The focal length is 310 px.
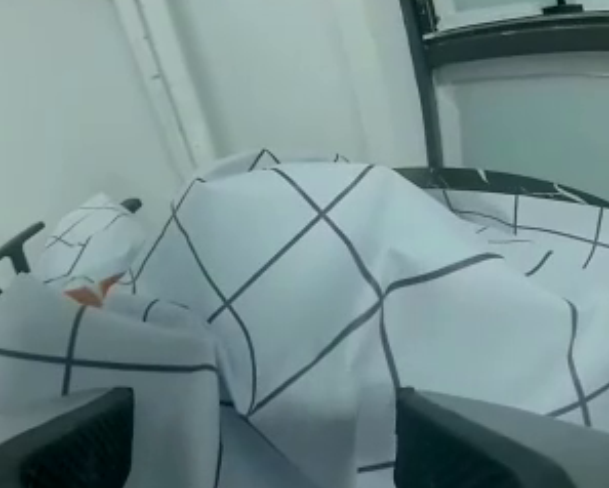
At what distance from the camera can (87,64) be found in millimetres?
1035

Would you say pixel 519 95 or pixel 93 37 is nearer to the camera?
pixel 519 95

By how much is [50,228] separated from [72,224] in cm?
108.0

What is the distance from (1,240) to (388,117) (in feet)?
4.821

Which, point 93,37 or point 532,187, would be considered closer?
point 532,187

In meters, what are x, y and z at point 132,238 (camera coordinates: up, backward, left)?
(0.005, -0.283, 0.174)

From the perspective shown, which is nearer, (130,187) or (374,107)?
(374,107)

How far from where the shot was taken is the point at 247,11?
0.853 metres

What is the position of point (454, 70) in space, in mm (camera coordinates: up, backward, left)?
(557, -905, -503)

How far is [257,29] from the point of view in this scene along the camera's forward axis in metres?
0.874

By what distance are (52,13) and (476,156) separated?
1.813 m

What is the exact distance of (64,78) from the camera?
3.204 feet

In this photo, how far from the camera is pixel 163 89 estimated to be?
0.997m

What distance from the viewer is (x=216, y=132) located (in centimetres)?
126.4

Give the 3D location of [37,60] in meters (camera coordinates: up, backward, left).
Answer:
(0.774, -0.873, 1.075)

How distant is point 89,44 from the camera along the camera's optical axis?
40.11 inches

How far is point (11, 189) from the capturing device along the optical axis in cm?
89.2

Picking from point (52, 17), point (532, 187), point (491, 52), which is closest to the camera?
point (532, 187)

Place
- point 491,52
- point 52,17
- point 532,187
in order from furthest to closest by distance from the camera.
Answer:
1. point 52,17
2. point 491,52
3. point 532,187

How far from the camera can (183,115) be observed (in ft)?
3.336

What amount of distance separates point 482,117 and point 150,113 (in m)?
1.396

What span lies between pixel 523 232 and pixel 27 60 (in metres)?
1.611

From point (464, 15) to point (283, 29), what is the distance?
0.572 m
